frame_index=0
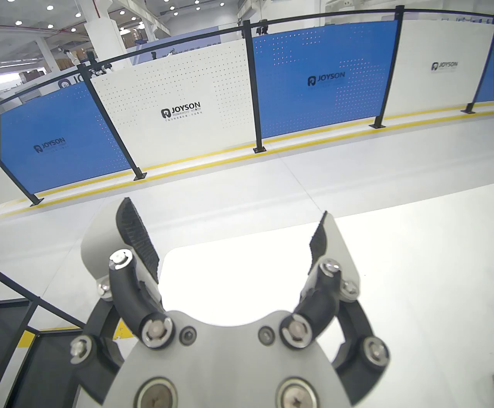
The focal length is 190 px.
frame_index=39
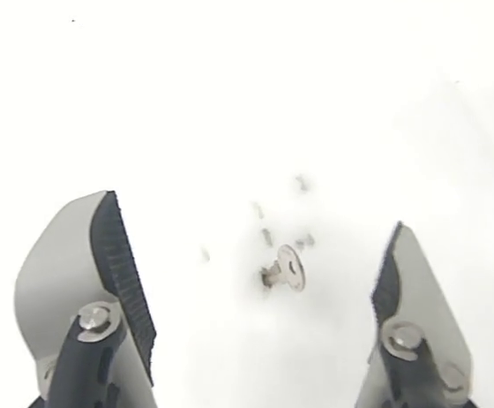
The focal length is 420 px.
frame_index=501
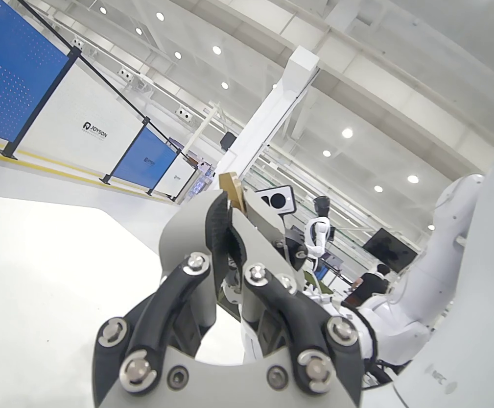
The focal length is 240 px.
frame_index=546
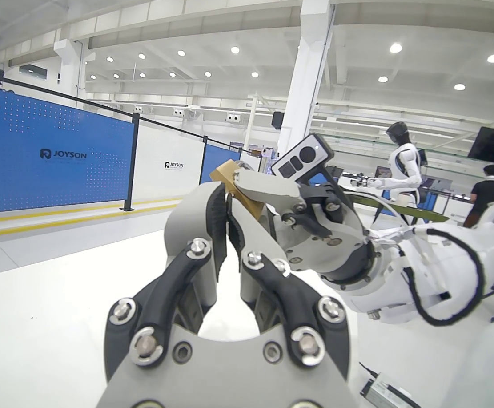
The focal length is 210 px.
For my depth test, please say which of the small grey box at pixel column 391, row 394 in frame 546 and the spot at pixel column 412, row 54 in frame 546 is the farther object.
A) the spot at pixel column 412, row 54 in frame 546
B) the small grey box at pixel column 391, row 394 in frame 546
A
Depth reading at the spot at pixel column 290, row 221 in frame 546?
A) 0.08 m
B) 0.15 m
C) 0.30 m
B
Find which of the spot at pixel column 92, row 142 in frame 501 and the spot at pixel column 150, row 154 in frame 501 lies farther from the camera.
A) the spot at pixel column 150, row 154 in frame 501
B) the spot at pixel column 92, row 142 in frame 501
A
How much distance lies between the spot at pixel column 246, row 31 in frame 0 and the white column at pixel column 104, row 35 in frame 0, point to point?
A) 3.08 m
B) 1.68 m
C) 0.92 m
A
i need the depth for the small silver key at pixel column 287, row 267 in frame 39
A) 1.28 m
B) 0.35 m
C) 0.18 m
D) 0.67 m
C
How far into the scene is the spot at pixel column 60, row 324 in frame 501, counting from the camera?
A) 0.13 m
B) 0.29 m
B
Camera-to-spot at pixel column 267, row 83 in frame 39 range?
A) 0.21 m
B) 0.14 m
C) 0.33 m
A
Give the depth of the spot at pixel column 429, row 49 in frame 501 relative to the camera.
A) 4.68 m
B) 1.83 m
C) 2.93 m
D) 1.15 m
C
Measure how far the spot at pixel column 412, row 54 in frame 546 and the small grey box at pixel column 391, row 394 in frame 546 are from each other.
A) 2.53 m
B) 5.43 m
B
